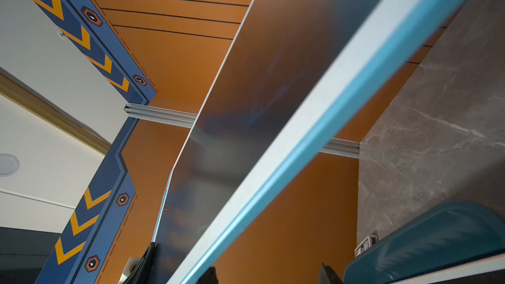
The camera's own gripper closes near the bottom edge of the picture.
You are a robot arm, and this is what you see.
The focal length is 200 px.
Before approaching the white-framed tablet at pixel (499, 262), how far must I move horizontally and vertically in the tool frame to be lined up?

Move the gripper 0.205 m to the right and 0.062 m down.

